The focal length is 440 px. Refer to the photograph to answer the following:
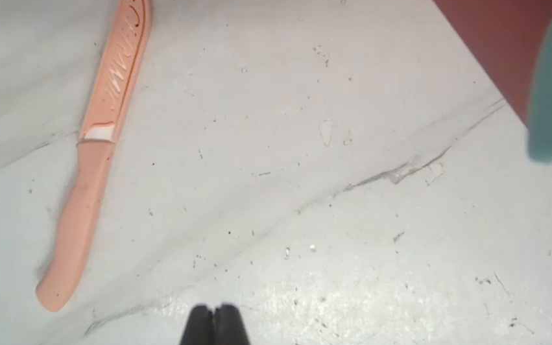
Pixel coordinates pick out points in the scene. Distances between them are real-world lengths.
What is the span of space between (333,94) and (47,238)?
0.546 ft

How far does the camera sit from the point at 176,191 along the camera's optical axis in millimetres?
228

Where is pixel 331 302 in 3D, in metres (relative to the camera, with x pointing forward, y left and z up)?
(0.245, -0.026, -0.059)

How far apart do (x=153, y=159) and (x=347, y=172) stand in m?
0.099

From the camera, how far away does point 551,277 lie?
24.7cm

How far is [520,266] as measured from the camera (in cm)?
24.5

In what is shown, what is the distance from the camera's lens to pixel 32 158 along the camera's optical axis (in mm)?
221

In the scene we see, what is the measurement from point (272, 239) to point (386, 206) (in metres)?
0.059

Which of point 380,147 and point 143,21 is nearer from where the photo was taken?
point 143,21

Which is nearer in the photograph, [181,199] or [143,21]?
[143,21]

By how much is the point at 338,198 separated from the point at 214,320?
147 millimetres

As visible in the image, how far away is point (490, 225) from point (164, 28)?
0.186 m

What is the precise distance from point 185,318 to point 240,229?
0.054m

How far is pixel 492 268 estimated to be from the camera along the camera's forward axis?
0.244 meters

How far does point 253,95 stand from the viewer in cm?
21.9

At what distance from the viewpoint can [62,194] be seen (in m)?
0.226

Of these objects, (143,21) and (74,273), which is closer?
(143,21)

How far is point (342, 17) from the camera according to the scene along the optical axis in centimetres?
21.2

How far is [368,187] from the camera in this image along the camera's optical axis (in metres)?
0.232

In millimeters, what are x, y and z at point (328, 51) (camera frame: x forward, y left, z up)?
(216, -25, 57)

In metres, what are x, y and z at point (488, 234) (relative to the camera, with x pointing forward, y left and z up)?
(0.241, -0.102, -0.025)
